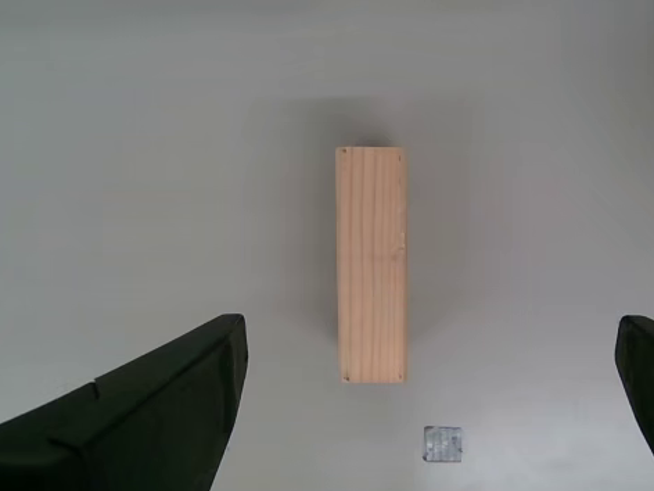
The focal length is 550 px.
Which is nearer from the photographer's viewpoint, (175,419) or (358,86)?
(175,419)

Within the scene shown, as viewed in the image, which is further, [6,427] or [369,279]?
[369,279]

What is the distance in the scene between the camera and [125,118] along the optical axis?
1.170 feet

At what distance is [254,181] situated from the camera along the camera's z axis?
0.351 metres

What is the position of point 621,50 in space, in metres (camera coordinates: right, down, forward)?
(0.181, -0.120, 0.318)

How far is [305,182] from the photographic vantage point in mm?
347

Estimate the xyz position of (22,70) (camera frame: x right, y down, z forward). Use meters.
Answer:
(-0.191, -0.111, 0.362)

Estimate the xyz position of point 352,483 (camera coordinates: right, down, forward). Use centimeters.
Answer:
(1.7, 15.8, 35.9)

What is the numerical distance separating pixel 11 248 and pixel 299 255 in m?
0.189

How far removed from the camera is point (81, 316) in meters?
0.371

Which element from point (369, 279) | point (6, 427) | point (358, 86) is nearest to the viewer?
point (6, 427)

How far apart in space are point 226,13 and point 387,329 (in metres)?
0.218

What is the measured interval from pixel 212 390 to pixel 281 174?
0.875ft

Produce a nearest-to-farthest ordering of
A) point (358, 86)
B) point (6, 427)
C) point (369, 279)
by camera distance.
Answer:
point (6, 427), point (369, 279), point (358, 86)

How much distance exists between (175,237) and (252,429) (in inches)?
5.32

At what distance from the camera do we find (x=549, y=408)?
0.340 meters

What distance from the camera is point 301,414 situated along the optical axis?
1.177 ft

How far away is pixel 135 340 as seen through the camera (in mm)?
368

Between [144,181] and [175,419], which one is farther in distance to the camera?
[144,181]

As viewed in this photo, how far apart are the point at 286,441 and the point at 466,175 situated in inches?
8.25

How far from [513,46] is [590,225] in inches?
4.79

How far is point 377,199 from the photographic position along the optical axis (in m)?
0.278

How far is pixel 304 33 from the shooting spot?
339mm
